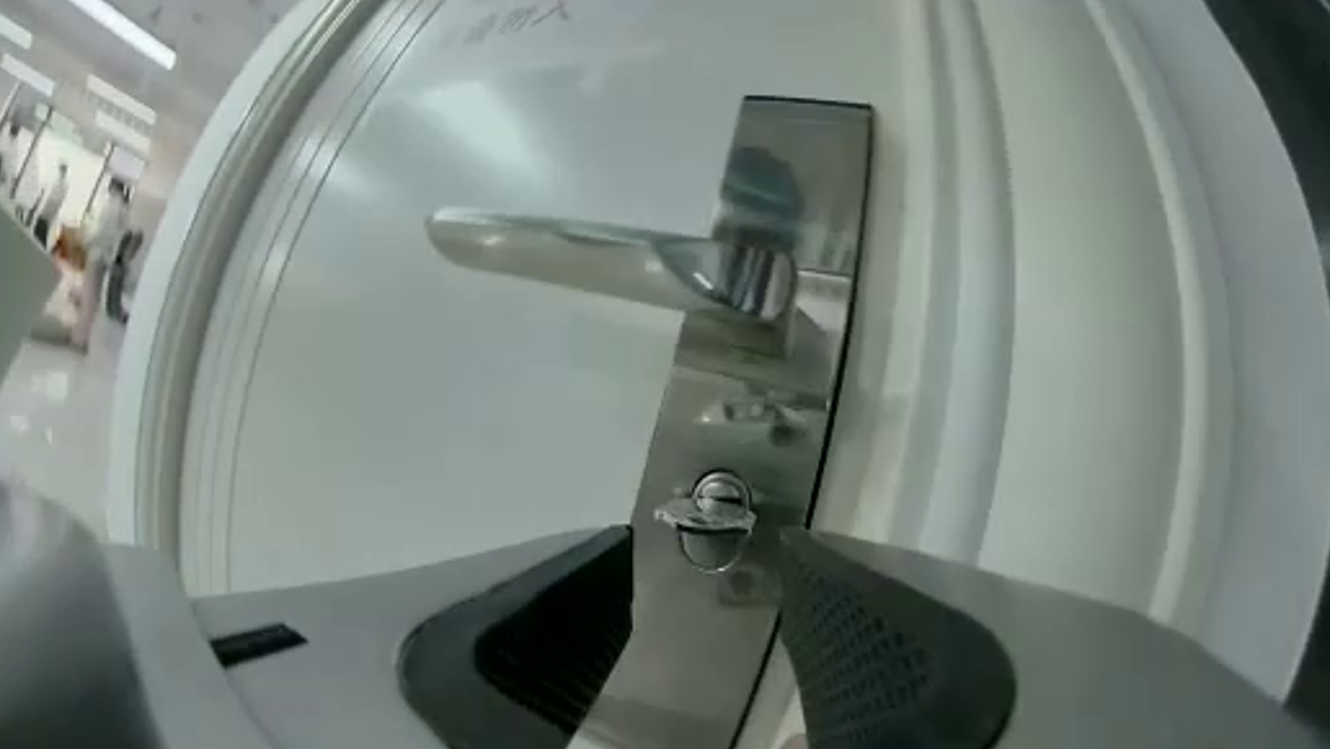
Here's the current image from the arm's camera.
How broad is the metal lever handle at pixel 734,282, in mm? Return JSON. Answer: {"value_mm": 19}
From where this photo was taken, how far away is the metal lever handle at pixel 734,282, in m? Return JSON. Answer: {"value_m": 0.099}
